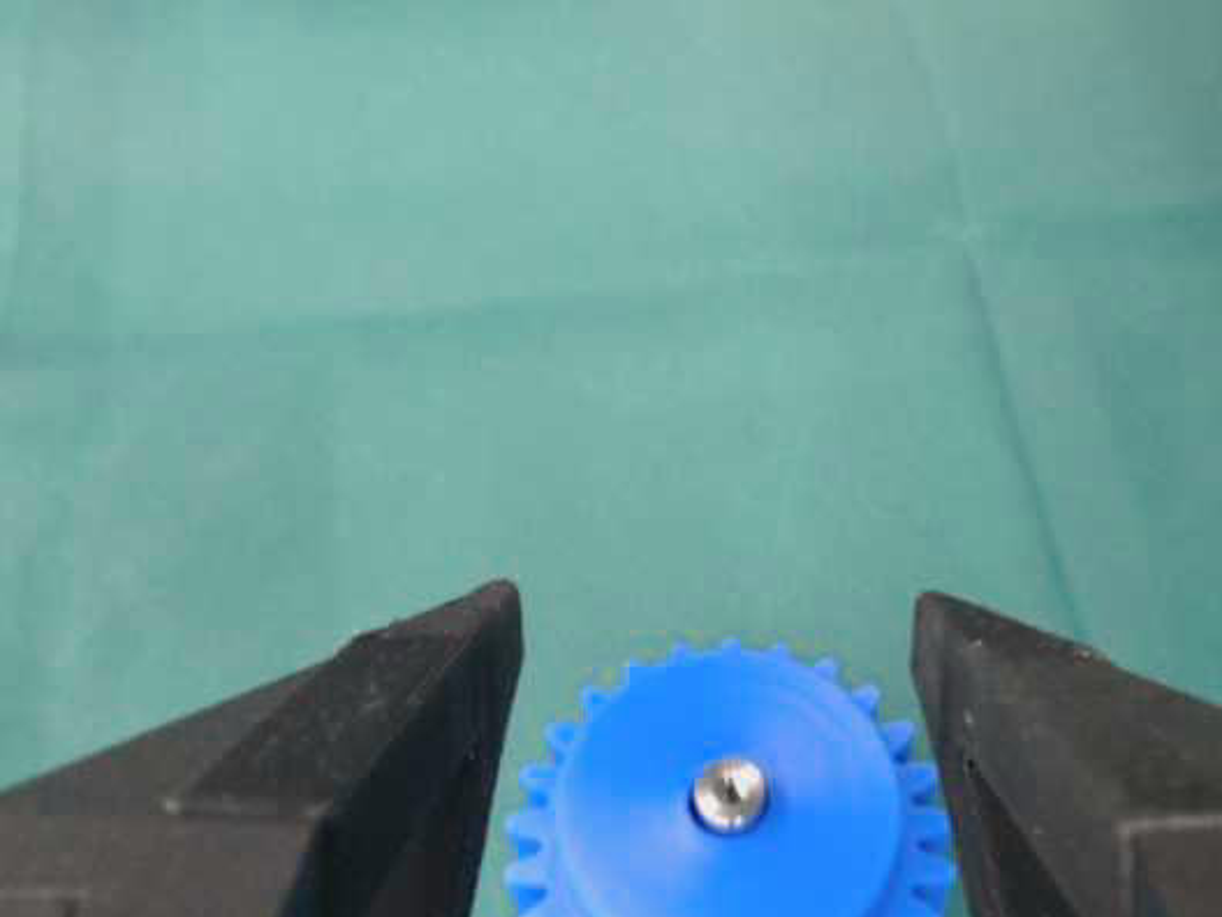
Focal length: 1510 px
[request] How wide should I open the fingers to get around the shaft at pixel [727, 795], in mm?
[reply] Somewhere near 13 mm.
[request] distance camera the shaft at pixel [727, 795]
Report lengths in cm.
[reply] Looks like 25.1 cm.
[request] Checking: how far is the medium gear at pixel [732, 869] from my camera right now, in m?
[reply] Maybe 0.246 m.
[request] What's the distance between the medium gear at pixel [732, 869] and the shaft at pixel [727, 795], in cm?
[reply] Best guess: 1.2 cm.
